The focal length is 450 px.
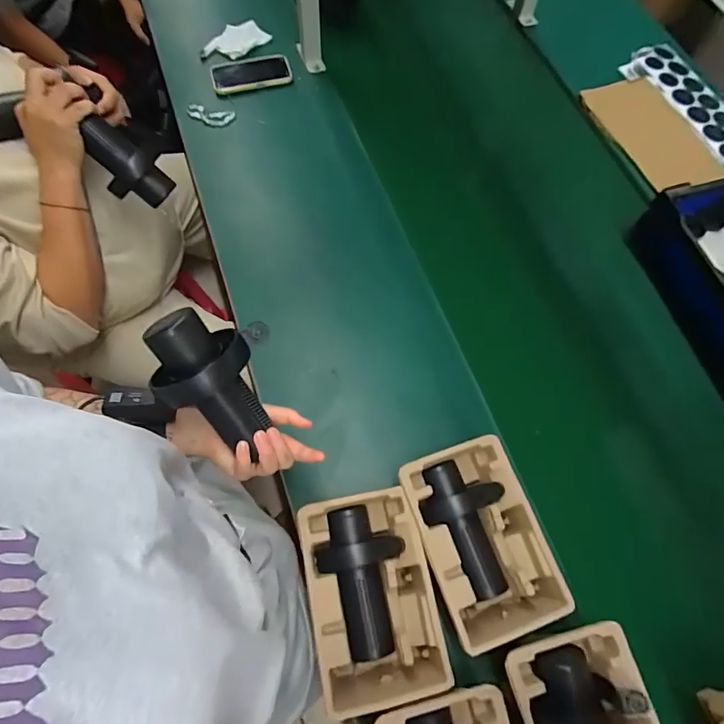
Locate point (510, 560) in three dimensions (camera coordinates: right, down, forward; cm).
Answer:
(19.0, 25.5, 57.1)

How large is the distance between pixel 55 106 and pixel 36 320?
0.278 meters

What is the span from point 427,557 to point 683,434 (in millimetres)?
533

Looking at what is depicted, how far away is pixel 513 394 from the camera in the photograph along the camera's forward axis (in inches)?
33.60

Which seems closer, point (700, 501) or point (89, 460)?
point (89, 460)

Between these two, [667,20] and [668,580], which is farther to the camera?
[667,20]

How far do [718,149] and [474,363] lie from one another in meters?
0.705

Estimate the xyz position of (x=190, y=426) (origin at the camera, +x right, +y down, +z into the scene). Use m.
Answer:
(-0.188, 0.071, 0.488)

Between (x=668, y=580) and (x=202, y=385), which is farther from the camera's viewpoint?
(x=668, y=580)

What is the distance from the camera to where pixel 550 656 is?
0.510 metres

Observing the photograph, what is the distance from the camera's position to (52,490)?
0.237m

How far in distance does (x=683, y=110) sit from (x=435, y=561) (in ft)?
3.547

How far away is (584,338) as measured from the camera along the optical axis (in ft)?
2.590

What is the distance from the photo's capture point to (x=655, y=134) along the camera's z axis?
3.247 feet

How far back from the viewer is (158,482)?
1.020 ft

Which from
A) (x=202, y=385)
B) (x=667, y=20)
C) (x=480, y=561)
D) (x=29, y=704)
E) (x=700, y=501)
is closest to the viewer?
(x=29, y=704)

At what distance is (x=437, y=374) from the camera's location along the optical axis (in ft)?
2.908

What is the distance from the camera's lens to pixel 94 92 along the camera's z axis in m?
0.654

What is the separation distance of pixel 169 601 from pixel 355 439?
65.5 centimetres

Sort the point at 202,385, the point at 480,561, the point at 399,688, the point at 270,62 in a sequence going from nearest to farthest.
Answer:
the point at 202,385 < the point at 399,688 < the point at 480,561 < the point at 270,62

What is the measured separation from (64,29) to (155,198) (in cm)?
97.4

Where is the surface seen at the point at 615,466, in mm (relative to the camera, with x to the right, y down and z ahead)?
(461, 190, 810)

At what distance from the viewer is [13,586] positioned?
0.192 meters
